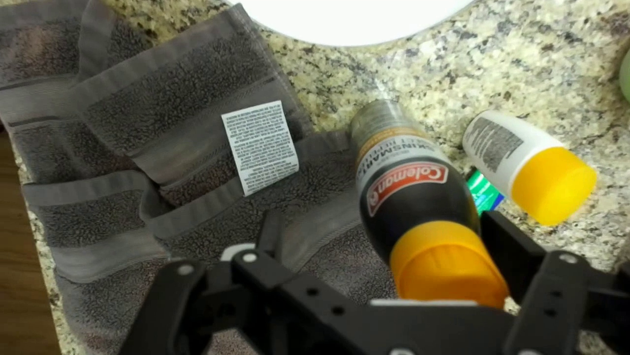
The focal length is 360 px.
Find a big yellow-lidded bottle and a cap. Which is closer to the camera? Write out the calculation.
Big yellow-lidded bottle: pixel (418, 202), depth ≈ 14.2 cm
Cap: pixel (448, 262), depth ≈ 11.6 cm
Depths: 11.6 < 14.2
Answer: cap
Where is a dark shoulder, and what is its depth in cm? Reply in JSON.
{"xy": [401, 222], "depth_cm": 14.0}
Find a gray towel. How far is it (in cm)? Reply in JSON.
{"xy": [192, 143], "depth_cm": 26.8}
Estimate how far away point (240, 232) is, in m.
0.26
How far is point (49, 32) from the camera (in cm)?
26.8
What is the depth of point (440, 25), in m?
0.26
